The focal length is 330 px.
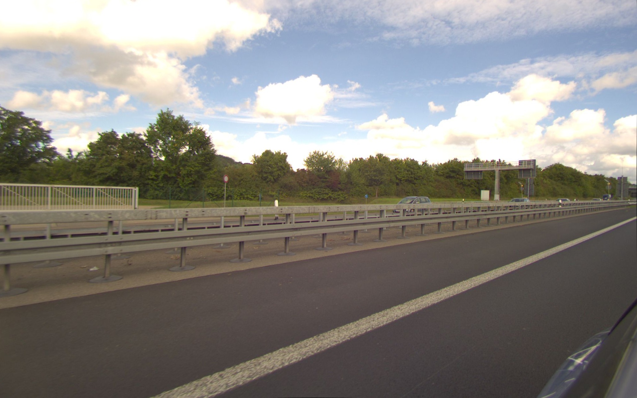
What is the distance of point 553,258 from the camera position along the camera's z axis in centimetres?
792

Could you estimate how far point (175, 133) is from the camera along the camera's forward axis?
4298 cm

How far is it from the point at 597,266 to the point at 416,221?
532cm

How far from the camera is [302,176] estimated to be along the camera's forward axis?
73295mm

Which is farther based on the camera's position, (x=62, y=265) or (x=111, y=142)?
(x=111, y=142)

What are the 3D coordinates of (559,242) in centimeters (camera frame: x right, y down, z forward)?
(803, 150, 1076)

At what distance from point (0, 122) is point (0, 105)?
72.1 inches

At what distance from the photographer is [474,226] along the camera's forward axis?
16.4m

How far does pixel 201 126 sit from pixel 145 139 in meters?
7.39

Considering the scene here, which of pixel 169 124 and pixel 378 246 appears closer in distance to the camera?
pixel 378 246

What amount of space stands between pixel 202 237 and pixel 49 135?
45266 millimetres

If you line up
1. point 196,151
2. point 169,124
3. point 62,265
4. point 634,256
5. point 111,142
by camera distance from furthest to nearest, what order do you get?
1. point 196,151
2. point 169,124
3. point 111,142
4. point 634,256
5. point 62,265

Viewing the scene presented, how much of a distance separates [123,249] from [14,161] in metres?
44.3

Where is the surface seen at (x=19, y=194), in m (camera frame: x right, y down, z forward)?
(-18.09, -0.01, 20.23)

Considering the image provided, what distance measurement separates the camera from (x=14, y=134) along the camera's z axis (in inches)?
1463

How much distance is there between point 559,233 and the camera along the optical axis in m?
13.4

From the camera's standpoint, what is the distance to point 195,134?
146 feet

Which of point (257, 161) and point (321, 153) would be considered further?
point (321, 153)

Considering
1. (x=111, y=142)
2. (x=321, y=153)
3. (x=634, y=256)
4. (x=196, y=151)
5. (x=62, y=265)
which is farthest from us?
(x=321, y=153)

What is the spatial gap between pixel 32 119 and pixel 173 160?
1592 cm

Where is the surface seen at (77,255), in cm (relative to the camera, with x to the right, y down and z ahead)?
(-374, 91, 520)

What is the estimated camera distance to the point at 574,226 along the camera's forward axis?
54.7ft

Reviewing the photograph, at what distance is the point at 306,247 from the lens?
962 centimetres
